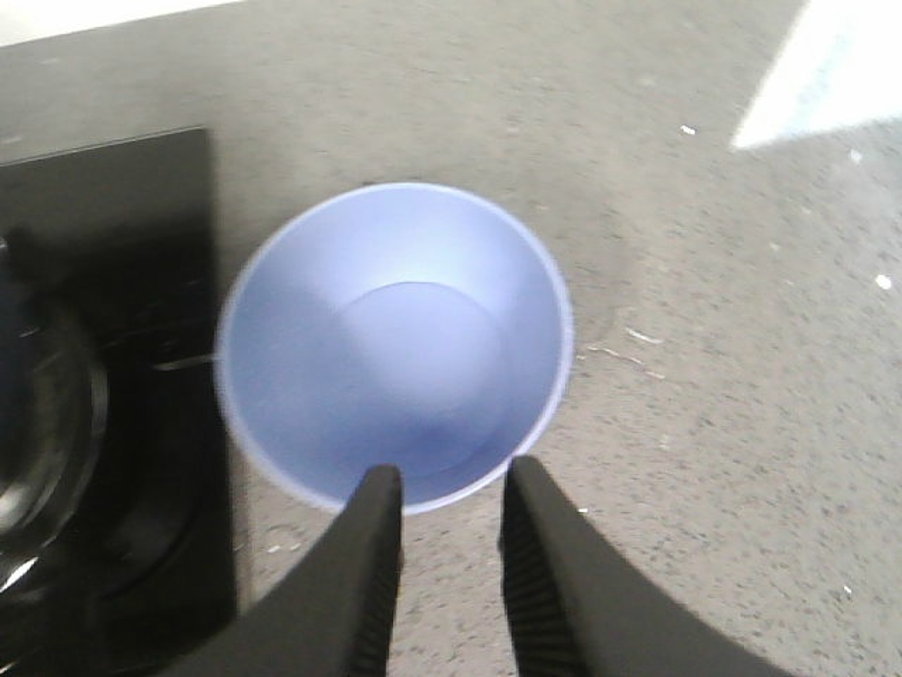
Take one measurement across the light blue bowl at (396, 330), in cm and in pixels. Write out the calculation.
Real size ≈ 15.1 cm
Edges: (217, 337), (570, 356)
Size in the image = √((570 − 217)² + (356 − 337)²) = 354 px
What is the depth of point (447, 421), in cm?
34.2
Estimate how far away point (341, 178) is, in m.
0.409
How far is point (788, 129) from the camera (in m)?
0.405
